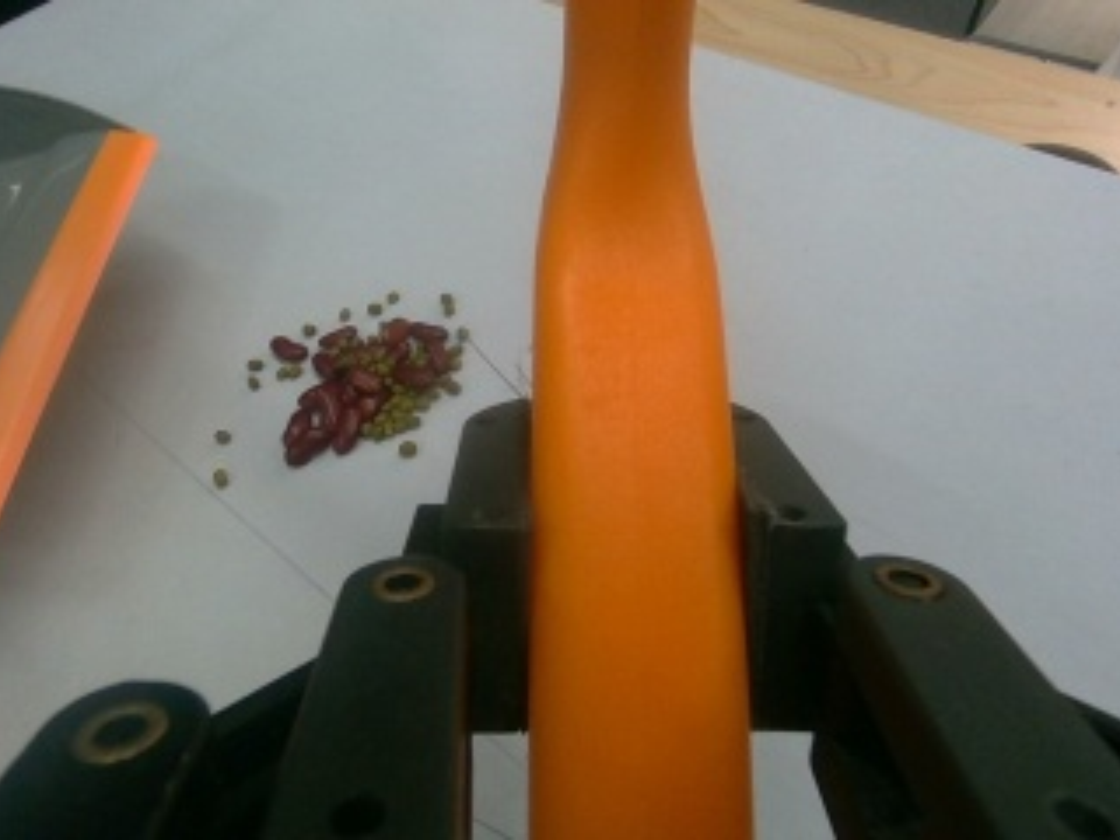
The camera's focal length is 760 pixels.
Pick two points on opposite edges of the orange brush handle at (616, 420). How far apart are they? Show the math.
True span ~ 2.3 cm
Opposite edges: (534, 423), (730, 417)
Span in the image = sqrt((730 - 534)**2 + (423 - 417)**2) = 196 px
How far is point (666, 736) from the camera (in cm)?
7.2
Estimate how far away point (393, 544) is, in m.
0.227
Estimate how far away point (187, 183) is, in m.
0.339
